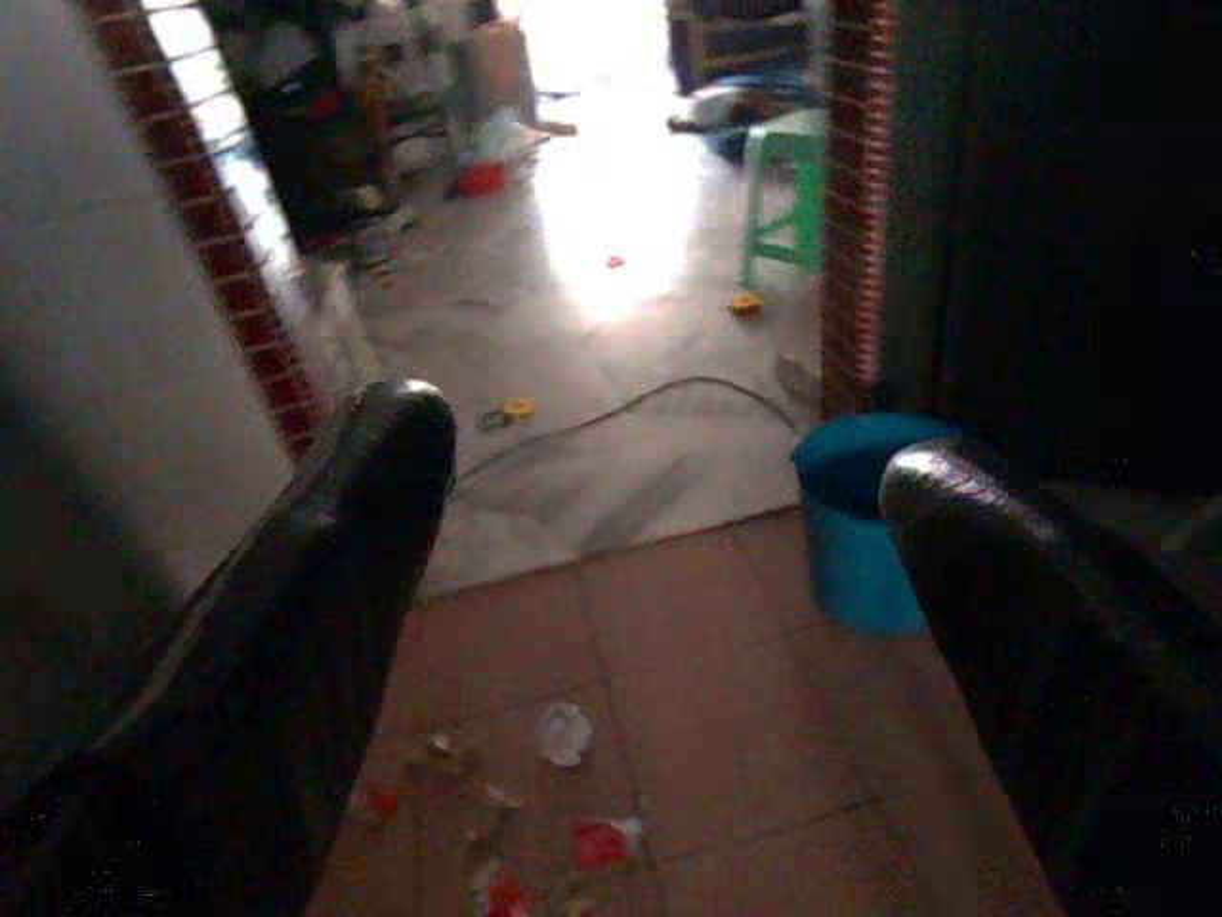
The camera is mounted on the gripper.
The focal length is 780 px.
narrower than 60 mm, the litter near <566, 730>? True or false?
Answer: False
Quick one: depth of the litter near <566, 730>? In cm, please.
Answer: 108.0
